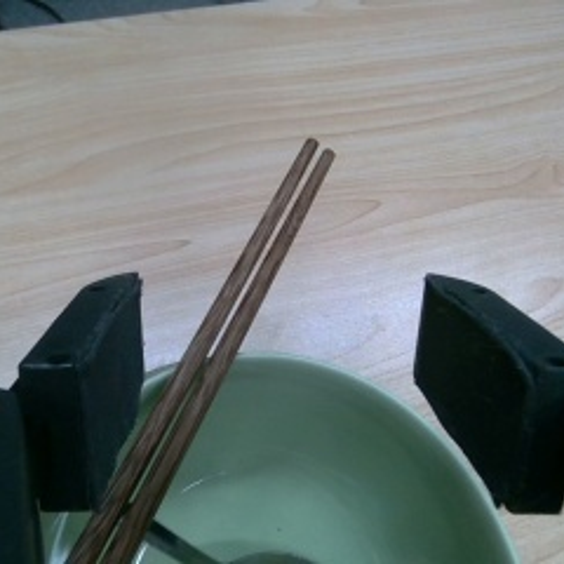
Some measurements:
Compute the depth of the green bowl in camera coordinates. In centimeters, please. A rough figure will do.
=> The green bowl sits about 16 cm away.
